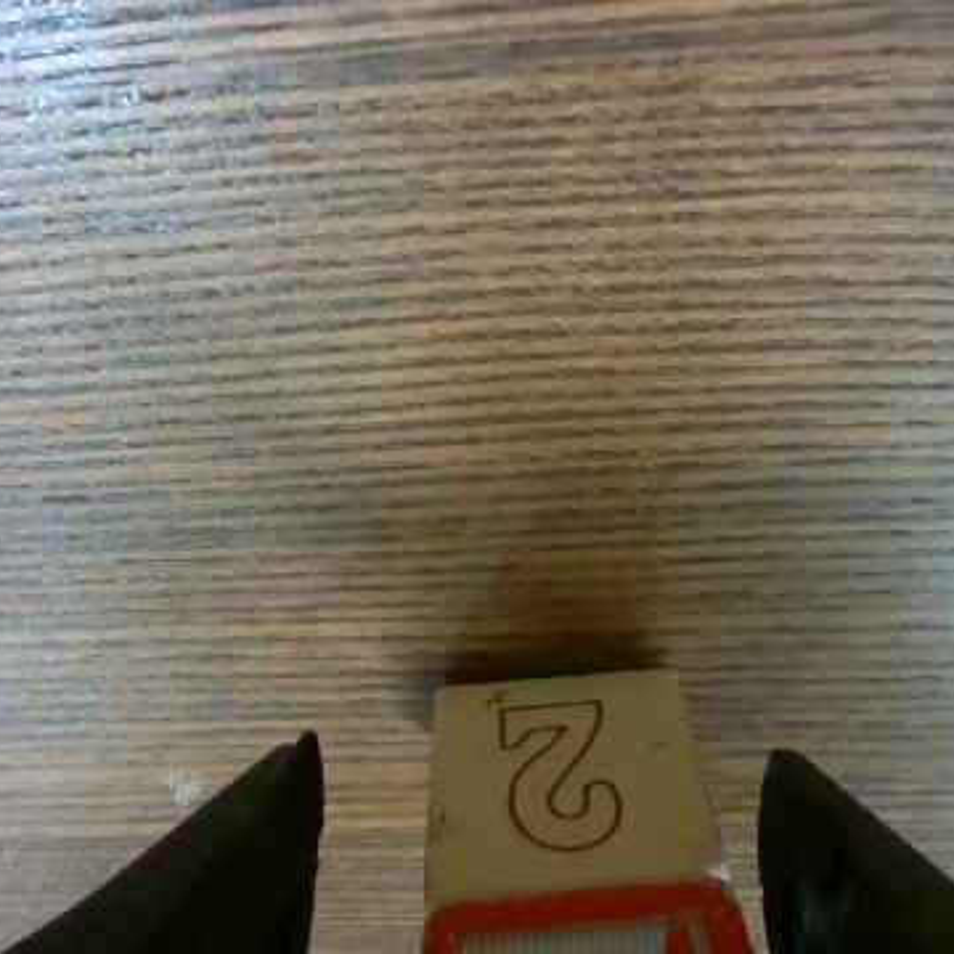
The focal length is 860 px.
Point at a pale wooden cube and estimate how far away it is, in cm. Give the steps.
Pixel: (565, 798)
Endpoints: (430, 799), (699, 770)
Apparent size = √((699 - 430)² + (799 - 770)²) = 271 px
Real size ≈ 2.9 cm
Distance = focal length · real size / apparent size = 860 · 2.9 / 271 = 9.2 cm
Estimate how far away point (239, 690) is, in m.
0.11
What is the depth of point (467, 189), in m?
0.08
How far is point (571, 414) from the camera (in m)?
0.09
